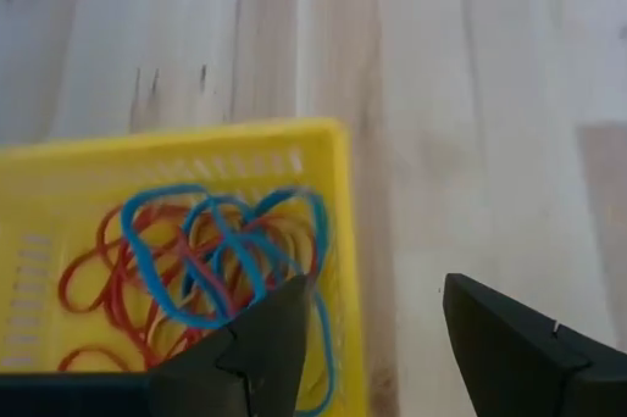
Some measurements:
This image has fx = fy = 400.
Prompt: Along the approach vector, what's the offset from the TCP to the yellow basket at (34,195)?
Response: around 6 centimeters

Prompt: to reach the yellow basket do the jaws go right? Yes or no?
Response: no

